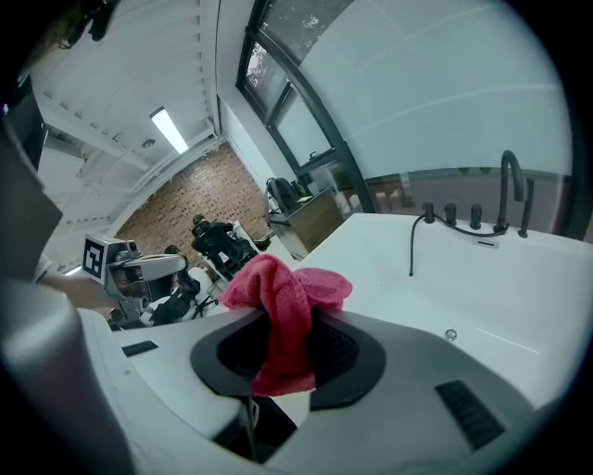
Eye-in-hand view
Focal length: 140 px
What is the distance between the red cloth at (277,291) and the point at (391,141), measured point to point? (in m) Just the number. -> 1.135
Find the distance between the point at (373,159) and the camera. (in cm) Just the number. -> 92.3
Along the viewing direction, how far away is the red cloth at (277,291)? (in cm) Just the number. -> 8.9
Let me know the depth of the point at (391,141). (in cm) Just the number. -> 72.7
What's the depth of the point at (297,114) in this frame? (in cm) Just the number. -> 110.1
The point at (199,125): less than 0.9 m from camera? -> nope
